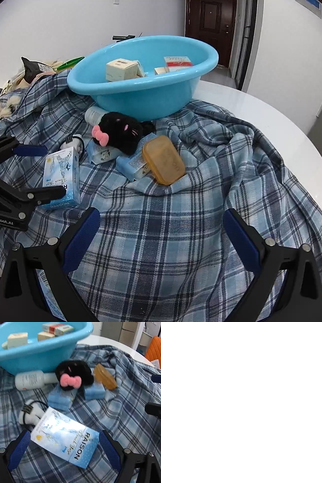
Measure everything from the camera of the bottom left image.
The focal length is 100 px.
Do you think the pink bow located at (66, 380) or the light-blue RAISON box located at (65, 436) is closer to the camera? The light-blue RAISON box.
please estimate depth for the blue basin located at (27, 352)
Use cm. 10.1 centimetres.
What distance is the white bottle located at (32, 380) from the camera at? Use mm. 164 millimetres.
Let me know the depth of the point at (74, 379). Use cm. 14.7 centimetres.
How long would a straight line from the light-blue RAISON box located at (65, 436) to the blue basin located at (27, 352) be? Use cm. 12.4 centimetres.
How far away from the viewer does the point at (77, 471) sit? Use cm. 11.5 centimetres.
